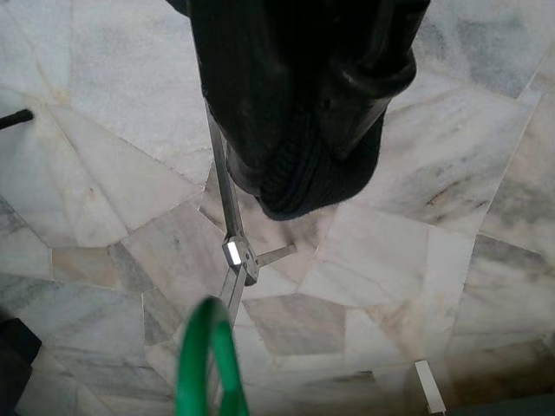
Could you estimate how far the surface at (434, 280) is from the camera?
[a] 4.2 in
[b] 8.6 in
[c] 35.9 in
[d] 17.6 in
[c] 35.9 in
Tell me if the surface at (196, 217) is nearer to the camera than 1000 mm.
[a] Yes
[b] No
[a] Yes
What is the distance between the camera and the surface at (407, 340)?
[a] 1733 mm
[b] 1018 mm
[b] 1018 mm
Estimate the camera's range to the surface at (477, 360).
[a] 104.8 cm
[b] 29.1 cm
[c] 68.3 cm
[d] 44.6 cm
[a] 104.8 cm
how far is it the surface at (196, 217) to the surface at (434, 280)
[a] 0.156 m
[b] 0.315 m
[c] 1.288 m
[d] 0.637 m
[d] 0.637 m
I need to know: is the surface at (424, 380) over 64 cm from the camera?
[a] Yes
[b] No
[a] Yes
